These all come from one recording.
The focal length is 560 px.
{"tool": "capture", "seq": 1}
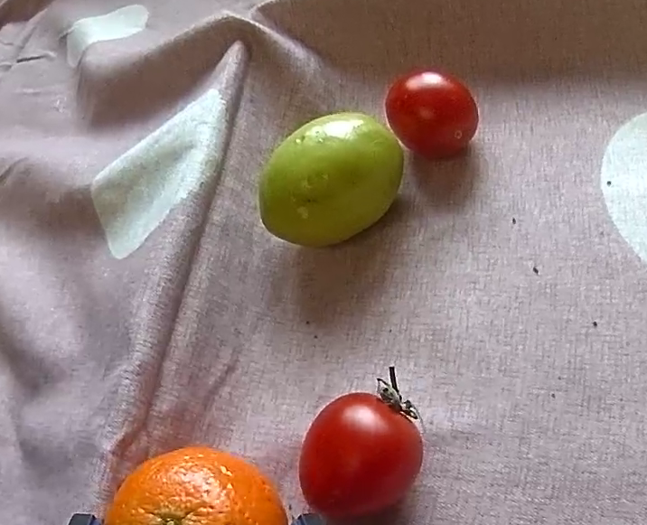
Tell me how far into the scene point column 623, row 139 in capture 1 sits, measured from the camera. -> About 16.2 cm.
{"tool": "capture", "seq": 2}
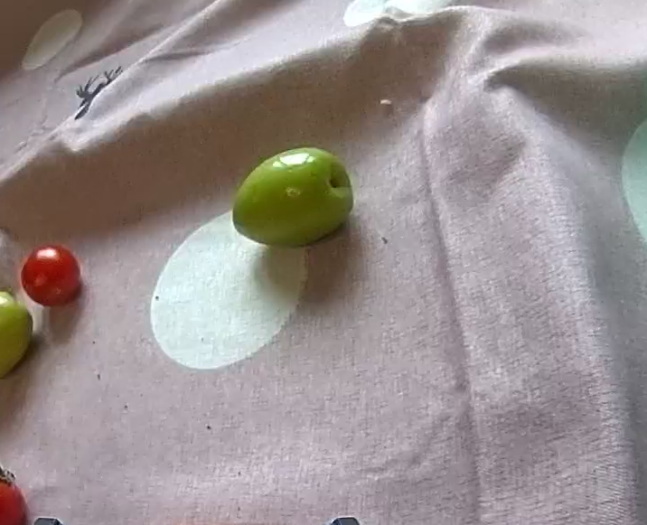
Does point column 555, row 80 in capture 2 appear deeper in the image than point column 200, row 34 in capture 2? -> no
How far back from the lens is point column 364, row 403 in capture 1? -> 12.3 cm from the camera.
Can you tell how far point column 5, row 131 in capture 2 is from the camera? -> About 36.4 cm from the camera.
